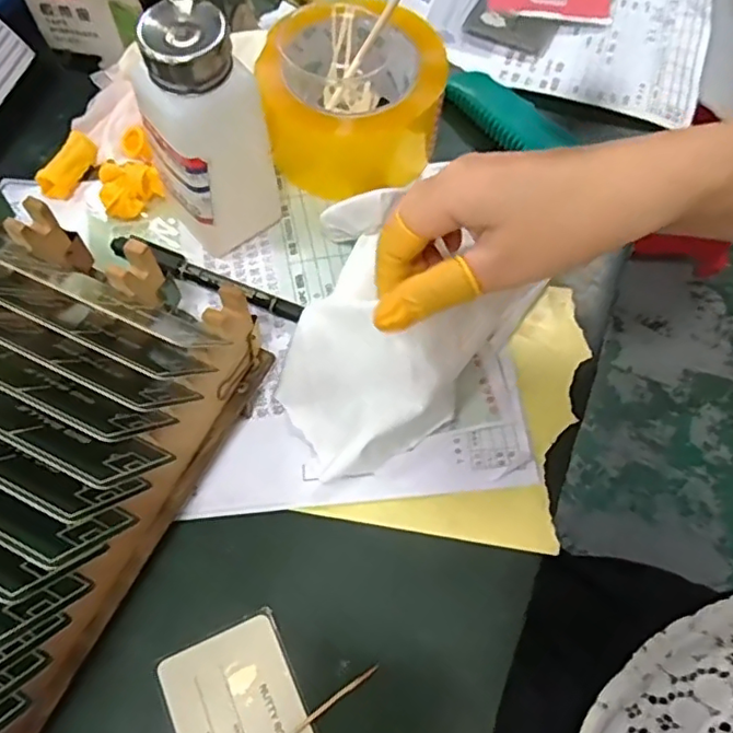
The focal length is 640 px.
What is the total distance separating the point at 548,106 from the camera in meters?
0.43

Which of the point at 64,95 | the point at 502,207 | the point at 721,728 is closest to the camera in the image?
the point at 502,207

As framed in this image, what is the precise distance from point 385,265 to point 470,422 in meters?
0.09

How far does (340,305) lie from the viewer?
12.83 inches

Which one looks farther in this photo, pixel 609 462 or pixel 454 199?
pixel 609 462

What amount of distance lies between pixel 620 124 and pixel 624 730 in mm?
371

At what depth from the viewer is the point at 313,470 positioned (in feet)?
1.05

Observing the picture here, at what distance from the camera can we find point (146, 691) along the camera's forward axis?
0.908 feet

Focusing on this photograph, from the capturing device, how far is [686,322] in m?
1.20

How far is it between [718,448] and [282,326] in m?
1.01

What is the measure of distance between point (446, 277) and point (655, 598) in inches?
12.46

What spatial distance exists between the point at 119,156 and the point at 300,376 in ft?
0.63

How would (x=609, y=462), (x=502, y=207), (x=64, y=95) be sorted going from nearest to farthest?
(x=502, y=207)
(x=64, y=95)
(x=609, y=462)

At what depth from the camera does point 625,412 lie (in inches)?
44.41

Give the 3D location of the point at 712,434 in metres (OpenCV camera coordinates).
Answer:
(0.598, 0.119, 1.123)

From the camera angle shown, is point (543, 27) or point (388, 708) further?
point (543, 27)

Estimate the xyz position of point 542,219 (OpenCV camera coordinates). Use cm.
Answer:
(7.2, -6.1, 26.8)

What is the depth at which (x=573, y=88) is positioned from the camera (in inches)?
17.39

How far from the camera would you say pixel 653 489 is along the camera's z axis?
107.3cm

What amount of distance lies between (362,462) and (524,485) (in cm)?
8.2

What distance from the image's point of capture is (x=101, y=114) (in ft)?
1.32

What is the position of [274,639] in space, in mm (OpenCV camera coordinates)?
(-42, 125, 287)

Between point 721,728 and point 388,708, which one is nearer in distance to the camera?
point 388,708
